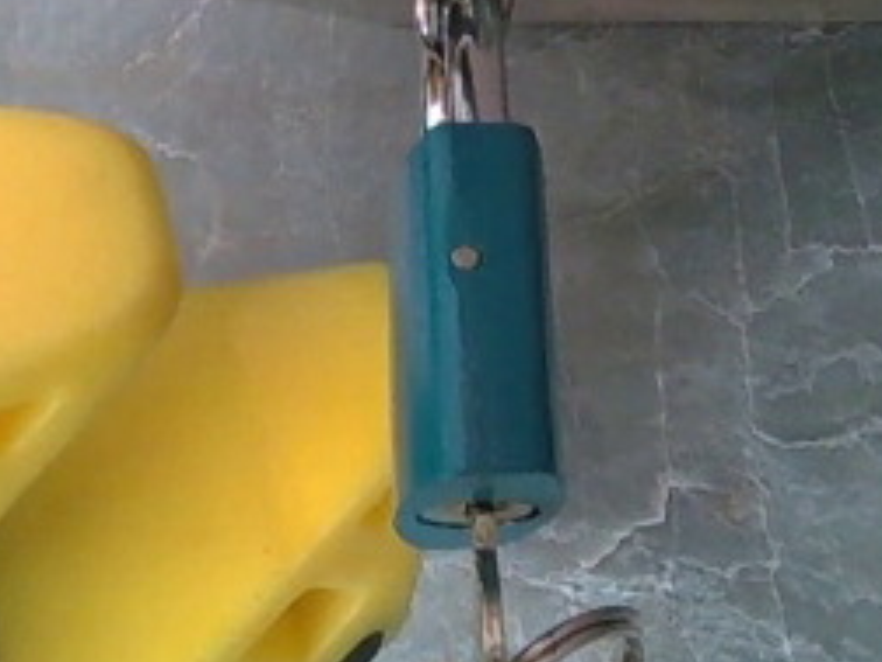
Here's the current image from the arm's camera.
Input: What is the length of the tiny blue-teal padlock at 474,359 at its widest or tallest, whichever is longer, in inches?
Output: approximately 1.0 in
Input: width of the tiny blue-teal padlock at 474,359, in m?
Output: approximately 0.010 m
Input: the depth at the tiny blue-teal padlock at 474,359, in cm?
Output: approximately 8.6 cm
